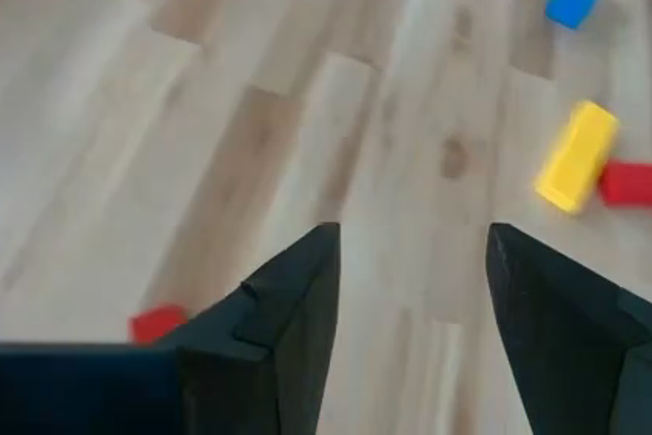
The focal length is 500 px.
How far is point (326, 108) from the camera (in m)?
0.349
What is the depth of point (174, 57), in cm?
34.4
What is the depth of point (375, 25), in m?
0.395
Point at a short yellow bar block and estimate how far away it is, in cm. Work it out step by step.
Location: (580, 151)
Opposite edges: (556, 145), (601, 167)
Apparent size = √((601 − 556)² + (167 − 145)²) = 50 px
Actual size ≈ 3.5 cm
Depth = focal length × actual size ÷ apparent size = 500 × 3.5 ÷ 50 = 35.0 cm
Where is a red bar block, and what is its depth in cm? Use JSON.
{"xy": [154, 318], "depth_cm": 25.2}
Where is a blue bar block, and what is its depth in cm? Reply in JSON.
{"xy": [569, 5], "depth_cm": 42.7}
